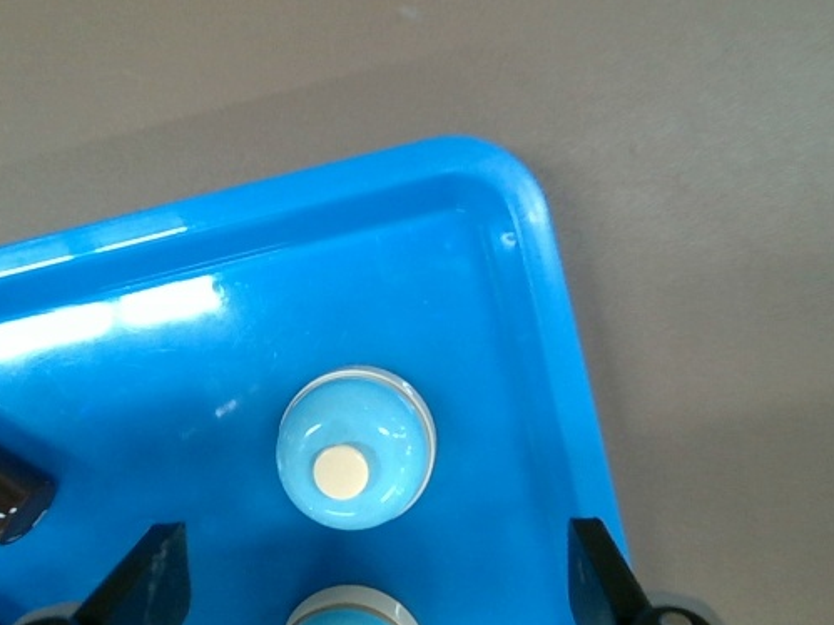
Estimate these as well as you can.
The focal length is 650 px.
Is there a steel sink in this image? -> No
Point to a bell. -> [355, 447]
